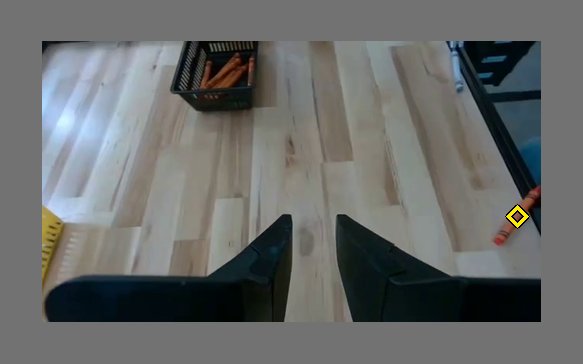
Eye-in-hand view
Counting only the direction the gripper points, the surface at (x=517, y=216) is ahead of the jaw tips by fifteen centimetres.
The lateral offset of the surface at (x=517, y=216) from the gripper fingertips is twenty-three centimetres right.
